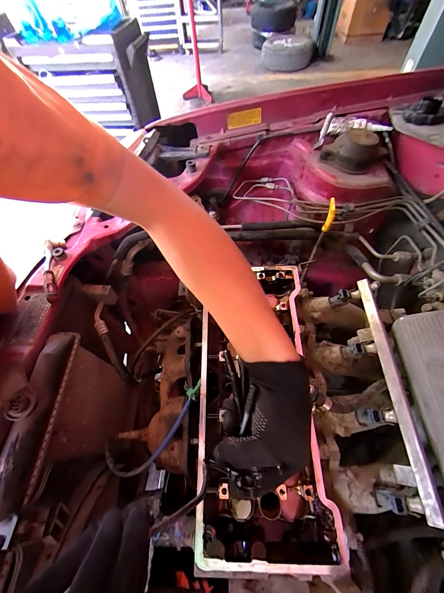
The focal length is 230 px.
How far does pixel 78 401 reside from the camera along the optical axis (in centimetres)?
43.5

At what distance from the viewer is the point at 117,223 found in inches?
19.19

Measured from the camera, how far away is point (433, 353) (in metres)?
0.284

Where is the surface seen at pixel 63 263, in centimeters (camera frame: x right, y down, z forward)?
(-30.5, -6.4, 44.3)

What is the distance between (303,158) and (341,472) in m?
0.598

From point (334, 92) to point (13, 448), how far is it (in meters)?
0.834

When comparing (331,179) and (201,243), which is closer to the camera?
(201,243)

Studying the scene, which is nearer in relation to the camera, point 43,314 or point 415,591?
point 415,591

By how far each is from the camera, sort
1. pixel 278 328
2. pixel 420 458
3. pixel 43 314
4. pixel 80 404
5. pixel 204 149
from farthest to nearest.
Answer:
pixel 204 149
pixel 80 404
pixel 43 314
pixel 420 458
pixel 278 328

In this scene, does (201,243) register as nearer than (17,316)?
Yes

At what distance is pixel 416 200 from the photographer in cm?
47.1

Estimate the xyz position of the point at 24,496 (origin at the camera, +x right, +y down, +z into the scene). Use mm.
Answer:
(-250, 253, 292)

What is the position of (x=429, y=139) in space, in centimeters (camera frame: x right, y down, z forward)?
(35.3, -26.6, 39.2)

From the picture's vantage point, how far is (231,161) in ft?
1.887

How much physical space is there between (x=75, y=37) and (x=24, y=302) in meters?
1.773

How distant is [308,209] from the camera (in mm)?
509

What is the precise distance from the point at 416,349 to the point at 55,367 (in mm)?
517

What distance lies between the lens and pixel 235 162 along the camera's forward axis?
22.73 inches

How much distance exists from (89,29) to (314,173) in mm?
1660

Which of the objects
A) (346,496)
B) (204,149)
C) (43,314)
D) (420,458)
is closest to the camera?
(420,458)

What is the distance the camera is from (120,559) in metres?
0.160

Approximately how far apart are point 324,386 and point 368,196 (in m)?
0.401

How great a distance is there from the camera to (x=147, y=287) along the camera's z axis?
71.0 cm
